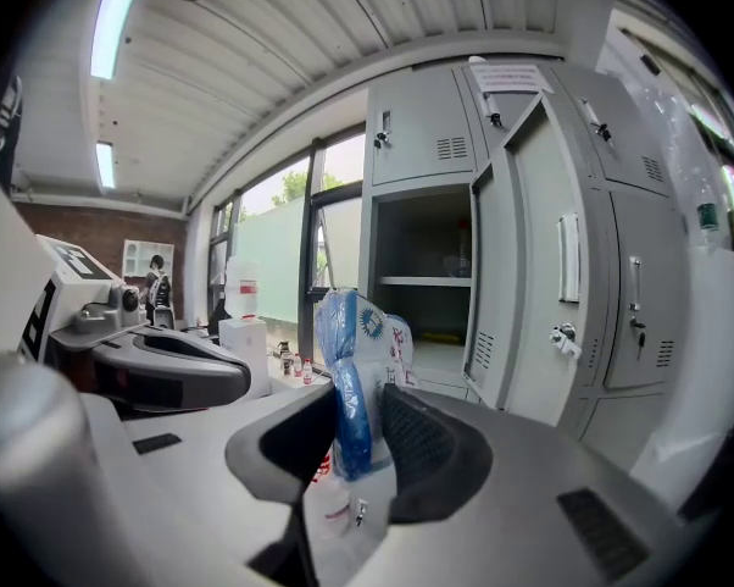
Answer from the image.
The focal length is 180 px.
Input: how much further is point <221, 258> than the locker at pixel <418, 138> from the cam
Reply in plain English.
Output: How much farther point <221, 258> is than the locker at pixel <418, 138> from the camera: 2.055 meters.
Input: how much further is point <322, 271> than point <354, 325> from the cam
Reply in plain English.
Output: How much farther point <322, 271> is than point <354, 325> from the camera: 1.453 meters.
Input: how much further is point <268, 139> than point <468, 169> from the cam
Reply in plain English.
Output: How much farther point <268, 139> is than point <468, 169> from the camera: 1.096 meters.
